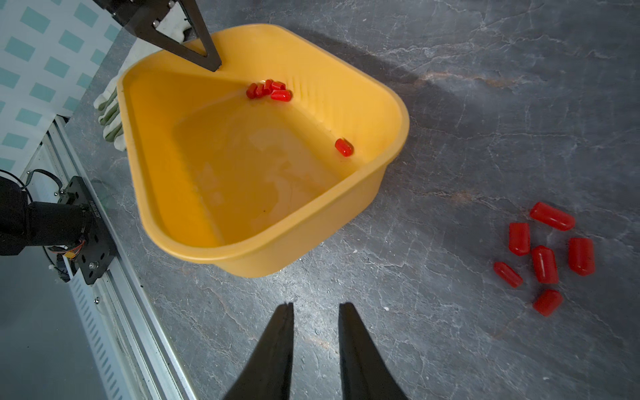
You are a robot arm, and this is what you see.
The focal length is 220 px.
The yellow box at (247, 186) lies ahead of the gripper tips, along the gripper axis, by 139 mm.
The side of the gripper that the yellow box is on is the left.
